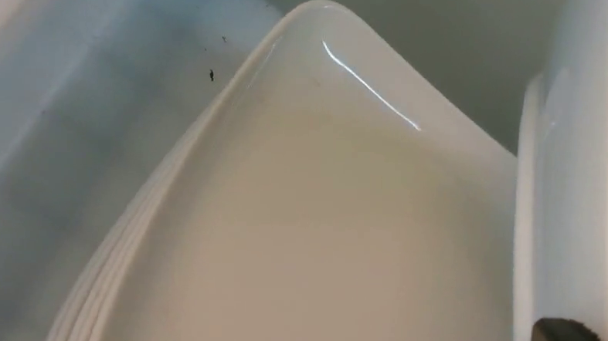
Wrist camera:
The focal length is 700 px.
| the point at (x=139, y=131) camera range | 30.9 cm |
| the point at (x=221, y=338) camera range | 24.7 cm |
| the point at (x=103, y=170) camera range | 29.3 cm |
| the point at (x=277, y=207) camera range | 27.8 cm |
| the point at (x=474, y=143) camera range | 33.8 cm |
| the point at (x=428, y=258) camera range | 31.0 cm |
